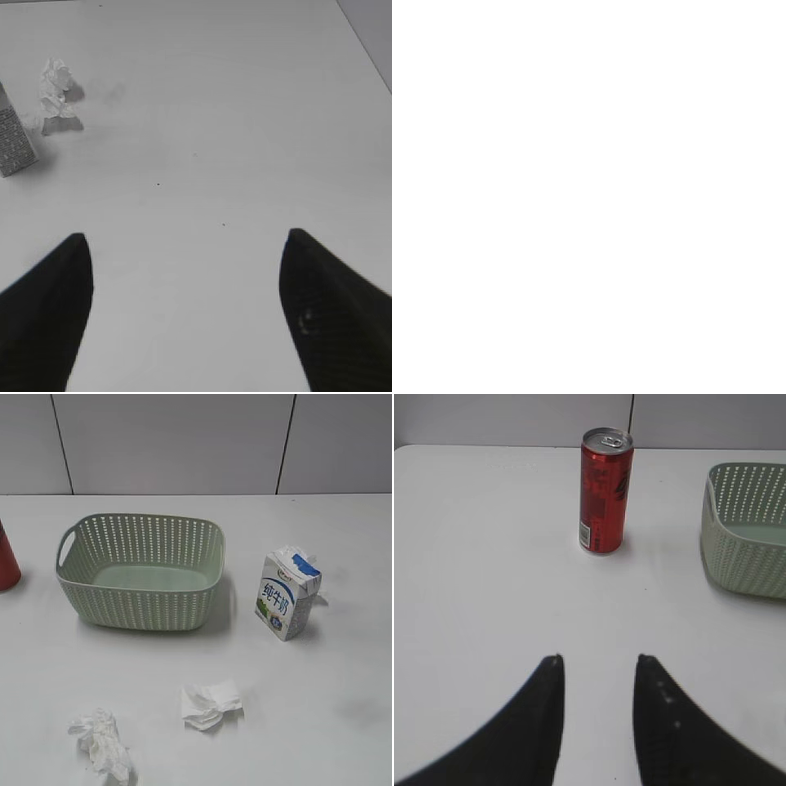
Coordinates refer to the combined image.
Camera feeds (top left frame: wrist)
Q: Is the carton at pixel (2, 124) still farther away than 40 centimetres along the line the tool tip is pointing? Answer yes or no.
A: No.
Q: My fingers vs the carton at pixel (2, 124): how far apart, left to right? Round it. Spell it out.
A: Left: seventeen centimetres.
